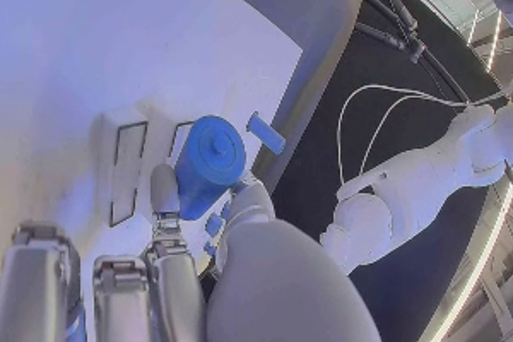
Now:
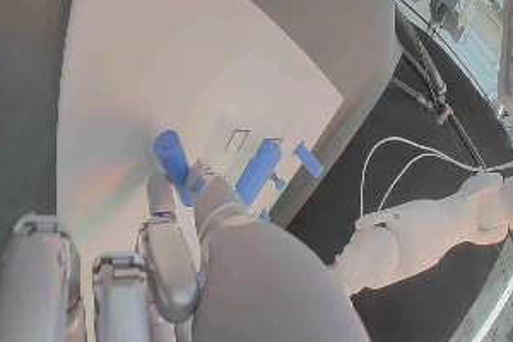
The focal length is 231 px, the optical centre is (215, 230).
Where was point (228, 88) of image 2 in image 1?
[90, 71]
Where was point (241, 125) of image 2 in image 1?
[144, 117]
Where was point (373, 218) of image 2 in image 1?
[357, 183]
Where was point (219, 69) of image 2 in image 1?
[58, 49]
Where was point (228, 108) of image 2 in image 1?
[104, 101]
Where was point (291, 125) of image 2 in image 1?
[233, 95]
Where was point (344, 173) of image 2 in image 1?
[319, 135]
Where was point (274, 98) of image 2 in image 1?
[190, 63]
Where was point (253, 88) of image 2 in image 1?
[143, 57]
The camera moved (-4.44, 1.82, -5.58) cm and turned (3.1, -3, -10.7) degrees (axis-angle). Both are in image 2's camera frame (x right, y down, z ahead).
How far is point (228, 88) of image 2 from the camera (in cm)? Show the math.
In image 1: (90, 71)
Lens distortion: too large to triangulate
Estimated depth: about 13.8 cm
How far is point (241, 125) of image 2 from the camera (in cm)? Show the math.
In image 1: (144, 117)
Lens distortion: too large to triangulate
Estimated depth: about 17.6 cm
